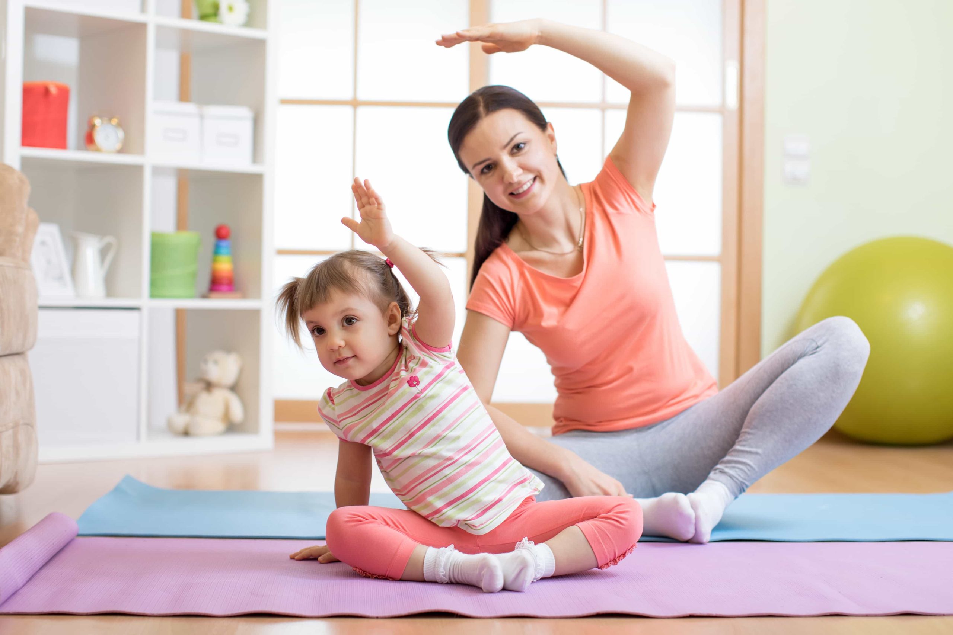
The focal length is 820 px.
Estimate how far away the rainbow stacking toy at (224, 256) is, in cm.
253.5
